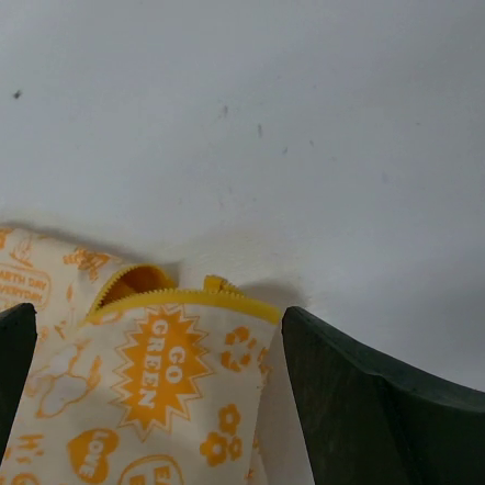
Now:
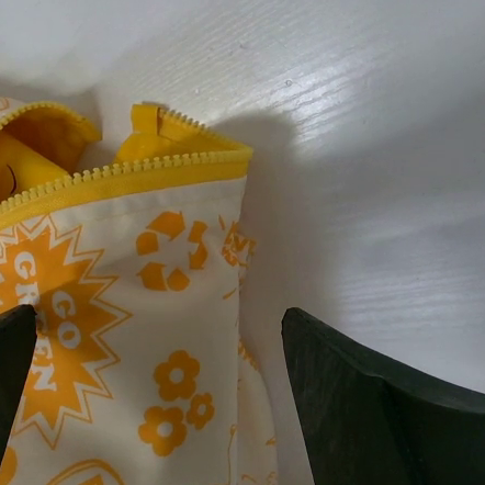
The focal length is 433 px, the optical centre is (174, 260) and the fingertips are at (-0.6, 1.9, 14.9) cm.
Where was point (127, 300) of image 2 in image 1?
[214, 364]
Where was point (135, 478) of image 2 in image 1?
[190, 475]
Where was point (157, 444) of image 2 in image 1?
[209, 457]
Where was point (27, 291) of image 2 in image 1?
[156, 342]
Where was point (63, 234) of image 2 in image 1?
[188, 316]
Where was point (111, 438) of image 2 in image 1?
[181, 445]
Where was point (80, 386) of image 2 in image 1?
[170, 408]
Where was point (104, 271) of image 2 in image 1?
[206, 344]
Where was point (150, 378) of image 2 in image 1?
[216, 413]
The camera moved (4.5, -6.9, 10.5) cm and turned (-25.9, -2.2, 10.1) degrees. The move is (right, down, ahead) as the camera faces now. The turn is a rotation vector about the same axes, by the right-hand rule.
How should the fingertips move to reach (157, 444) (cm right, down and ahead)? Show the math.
Match in image 1: (209, 457)
Lens distortion: small
Corrected for the turn = (209, 457) rotated by (25.9, 2.2, -10.1) degrees = (237, 241)
Disparity in y = 241 - 444 = -203 px
Pixels from centre = 241 - 260 = -19 px
Depth = (focal length * move down - pixels from centre * move ahead) / disparity = (433 * (-6.9) - (-19) * 10.5) / (-203) = (-2987.7 - (-199.5)) / (-203) = -2788.2 / (-203) = 13.7 cm
Right of the camera = (x - centre x) * depth / focal length = (157 - 174) * 13.7 / 433 = -0.5 cm
Down from the camera = (y - centre y) * depth / focal length = (444 - 260) * 13.7 / 433 = 5.8 cm
Offset = (right, down, depth) - fingertips = (-0.5, 5.8, 13.7) - (-0.6, 1.9, 14.9) = (0.1, 3.9, -1.2) cm
Between the fingers? maybe
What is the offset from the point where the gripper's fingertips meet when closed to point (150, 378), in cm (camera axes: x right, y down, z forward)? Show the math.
Match in image 1: (216, 413)
Lens distortion: small
Corrected for the turn = (216, 413) rotated by (25.9, 2.2, -10.1) degrees = (239, 202)
Disparity in y = 202 - 378 = -176 px
Pixels from centre = 202 - 260 = -58 px
Depth = (focal length * move down - pixels from centre * move ahead) / disparity = (433 * (-6.9) - (-58) * 10.5) / (-176) = (-2987.7 - (-609)) / (-176) = -2378.7 / (-176) = 13.5 cm
Right of the camera = (x - centre x) * depth / focal length = (150 - 174) * 13.5 / 433 = -0.7 cm
Down from the camera = (y - centre y) * depth / focal length = (378 - 260) * 13.5 / 433 = 3.7 cm
Offset = (right, down, depth) - fingertips = (-0.7, 3.7, 13.5) - (-0.6, 1.9, 14.9) = (-0.1, 1.8, -1.4) cm
Between the fingers? yes
